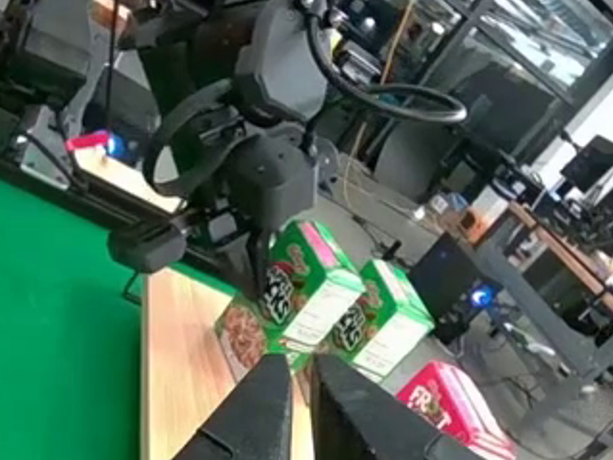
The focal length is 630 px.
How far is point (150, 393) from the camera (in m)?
0.435
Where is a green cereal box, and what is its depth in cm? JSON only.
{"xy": [283, 324], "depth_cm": 47.9}
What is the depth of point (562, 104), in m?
4.802
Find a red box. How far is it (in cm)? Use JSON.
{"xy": [441, 393], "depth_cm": 41.5}
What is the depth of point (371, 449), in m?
0.072
